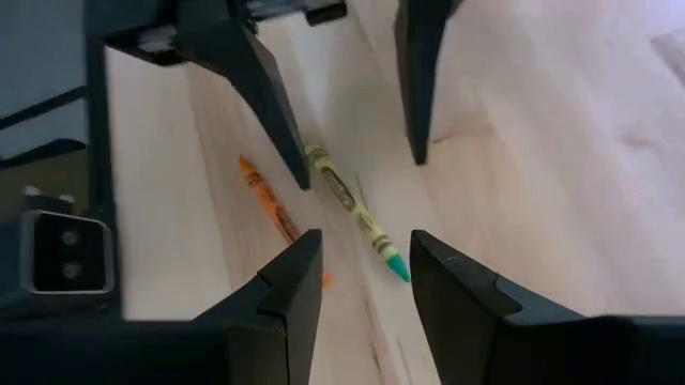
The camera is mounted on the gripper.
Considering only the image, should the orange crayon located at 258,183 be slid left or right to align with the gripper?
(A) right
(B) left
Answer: A
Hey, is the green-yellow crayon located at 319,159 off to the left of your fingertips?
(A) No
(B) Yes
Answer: B
